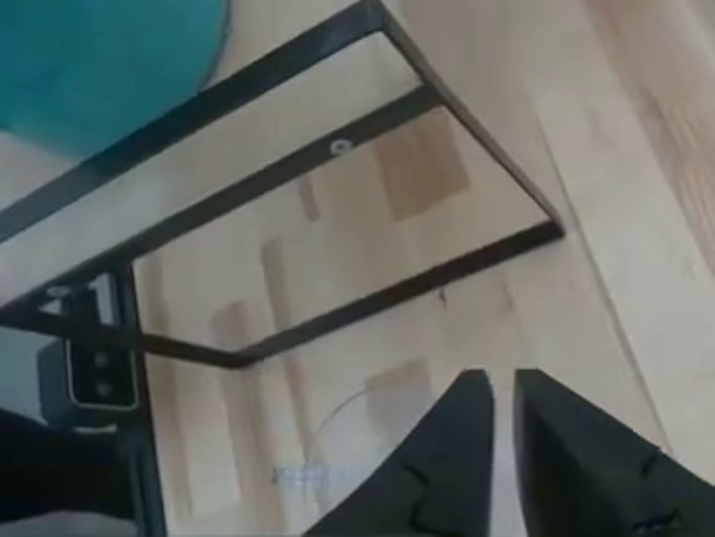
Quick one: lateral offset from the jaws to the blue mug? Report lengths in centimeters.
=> left 12.7 cm
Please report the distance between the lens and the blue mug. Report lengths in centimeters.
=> ~18.2 cm
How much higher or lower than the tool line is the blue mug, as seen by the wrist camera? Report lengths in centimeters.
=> up 5.9 cm
